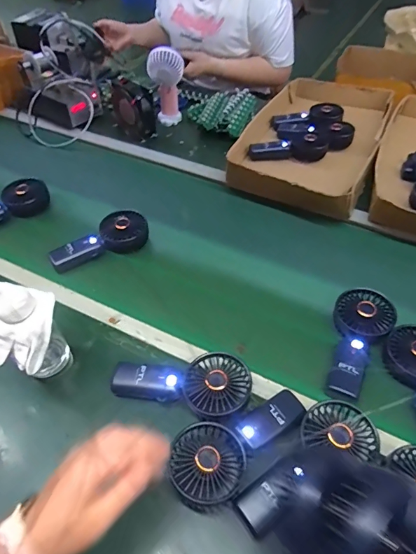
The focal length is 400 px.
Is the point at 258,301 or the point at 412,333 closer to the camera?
the point at 412,333

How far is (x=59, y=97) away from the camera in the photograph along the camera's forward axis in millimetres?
977

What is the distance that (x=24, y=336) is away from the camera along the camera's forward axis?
47.0cm

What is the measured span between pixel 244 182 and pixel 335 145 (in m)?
0.263

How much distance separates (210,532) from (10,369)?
35.3 cm

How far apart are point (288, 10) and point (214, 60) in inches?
9.34

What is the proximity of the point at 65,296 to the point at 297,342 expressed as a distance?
37.6 centimetres

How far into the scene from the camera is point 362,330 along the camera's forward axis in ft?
1.900

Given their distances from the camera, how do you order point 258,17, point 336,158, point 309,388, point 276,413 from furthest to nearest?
point 258,17, point 336,158, point 309,388, point 276,413

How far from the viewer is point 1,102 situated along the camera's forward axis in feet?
3.550

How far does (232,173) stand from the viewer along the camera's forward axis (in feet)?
2.756

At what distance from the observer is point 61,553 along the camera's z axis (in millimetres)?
317

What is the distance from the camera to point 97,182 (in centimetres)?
84.6

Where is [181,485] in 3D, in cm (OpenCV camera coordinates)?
(-2.9, 22.1, 42.1)

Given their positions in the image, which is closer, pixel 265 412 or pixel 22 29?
pixel 265 412

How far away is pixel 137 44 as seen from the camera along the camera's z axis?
4.168 ft

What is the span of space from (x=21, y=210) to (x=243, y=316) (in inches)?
18.79

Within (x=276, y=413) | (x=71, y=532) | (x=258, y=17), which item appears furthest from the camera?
(x=258, y=17)

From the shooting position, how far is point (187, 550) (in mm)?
460

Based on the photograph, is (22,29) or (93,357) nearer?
(93,357)

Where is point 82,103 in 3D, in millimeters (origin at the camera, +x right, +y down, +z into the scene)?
(-308, -425, 976)

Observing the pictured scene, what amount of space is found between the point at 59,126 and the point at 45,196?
0.310m

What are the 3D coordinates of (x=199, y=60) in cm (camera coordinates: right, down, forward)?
(-2.3, -63.2, 116.1)
